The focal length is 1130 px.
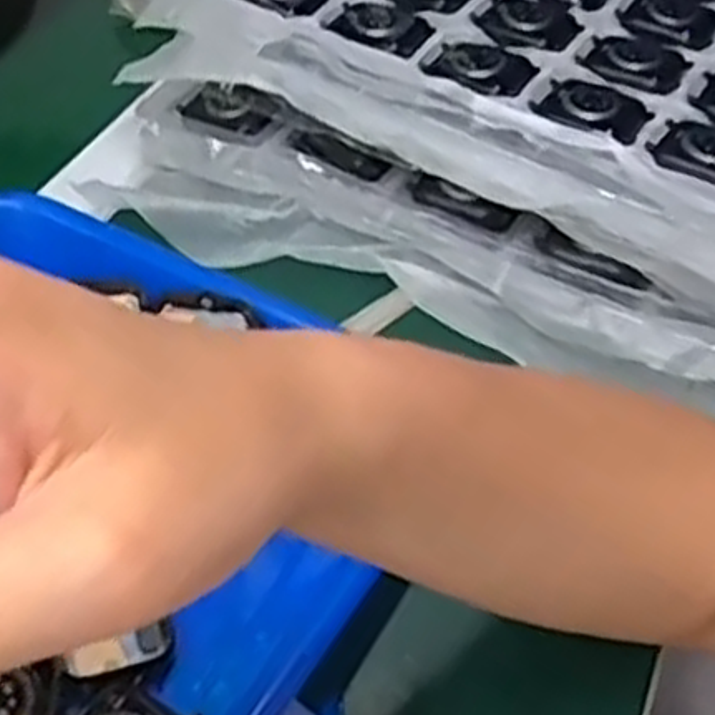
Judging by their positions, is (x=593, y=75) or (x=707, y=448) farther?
(x=593, y=75)

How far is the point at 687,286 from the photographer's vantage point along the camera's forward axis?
0.447 metres

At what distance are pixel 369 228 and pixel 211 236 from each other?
70 millimetres

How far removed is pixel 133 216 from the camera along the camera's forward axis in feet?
1.607

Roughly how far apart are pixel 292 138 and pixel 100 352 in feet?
1.167

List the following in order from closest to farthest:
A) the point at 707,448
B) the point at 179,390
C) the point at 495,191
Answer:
the point at 179,390 → the point at 707,448 → the point at 495,191

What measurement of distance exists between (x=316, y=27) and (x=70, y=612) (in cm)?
38.0

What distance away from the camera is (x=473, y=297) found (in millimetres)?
481

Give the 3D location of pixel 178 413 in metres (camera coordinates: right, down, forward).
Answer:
(-0.029, 0.009, 0.181)

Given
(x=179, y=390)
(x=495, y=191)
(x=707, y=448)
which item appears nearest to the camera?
(x=179, y=390)

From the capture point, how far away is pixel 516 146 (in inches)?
18.12

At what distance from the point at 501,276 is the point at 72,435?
1.063 ft

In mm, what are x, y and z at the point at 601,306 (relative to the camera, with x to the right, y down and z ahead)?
(99, -21, 456)

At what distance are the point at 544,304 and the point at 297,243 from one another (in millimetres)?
113

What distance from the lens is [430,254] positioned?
486 millimetres

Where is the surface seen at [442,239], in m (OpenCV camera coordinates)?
(0.036, -0.051, 0.479)

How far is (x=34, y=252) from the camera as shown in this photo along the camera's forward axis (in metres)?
0.479

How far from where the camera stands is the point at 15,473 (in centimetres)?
17.1

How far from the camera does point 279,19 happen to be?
0.495 metres

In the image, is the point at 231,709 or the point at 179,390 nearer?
the point at 179,390

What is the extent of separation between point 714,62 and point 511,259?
12.8 cm

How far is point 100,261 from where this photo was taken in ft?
1.556

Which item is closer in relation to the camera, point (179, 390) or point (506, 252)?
point (179, 390)
